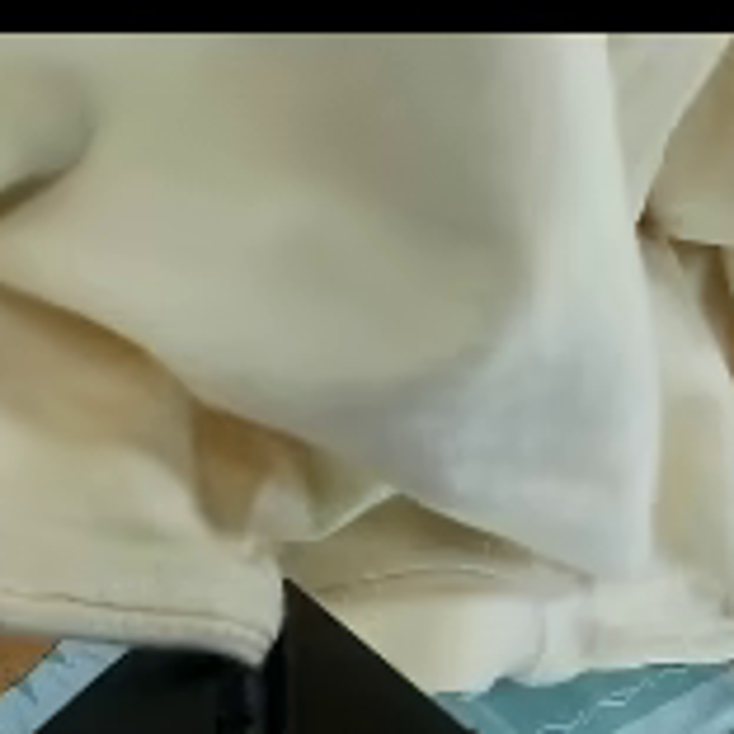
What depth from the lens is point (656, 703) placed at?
1.344ft

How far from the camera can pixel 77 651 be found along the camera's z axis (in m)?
0.202

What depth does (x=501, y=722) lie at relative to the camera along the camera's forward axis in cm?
33.0

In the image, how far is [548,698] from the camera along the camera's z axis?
1.131 feet

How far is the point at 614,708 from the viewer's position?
384 millimetres

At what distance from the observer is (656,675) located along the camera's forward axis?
0.395 m
